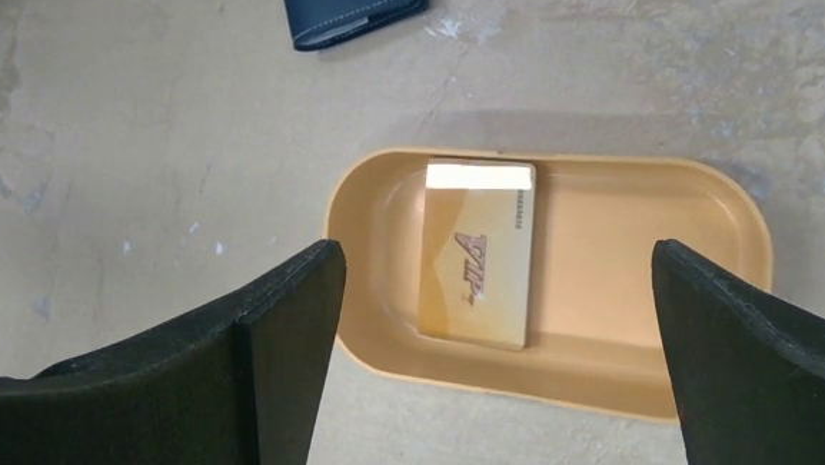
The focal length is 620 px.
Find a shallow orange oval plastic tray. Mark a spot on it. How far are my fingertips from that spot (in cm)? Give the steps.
Where the fingertips would meet: at (496, 253), depth ≈ 15.0 cm
Shallow orange oval plastic tray: at (615, 203), depth ≈ 28.0 cm
Ahead = object depth − fingertip depth = 28.0 − 15.0 = 13.0 cm
Right of the fingertips ≈ 5.2 cm
Down from the fingertips ≈ -0.9 cm
Total distance = √(ahead² + right² + down²) = √(13.0² + 5.2² + (-0.9)²) = 14.0 cm
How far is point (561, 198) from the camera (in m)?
0.285
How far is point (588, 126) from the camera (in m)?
0.288
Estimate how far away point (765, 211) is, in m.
0.265
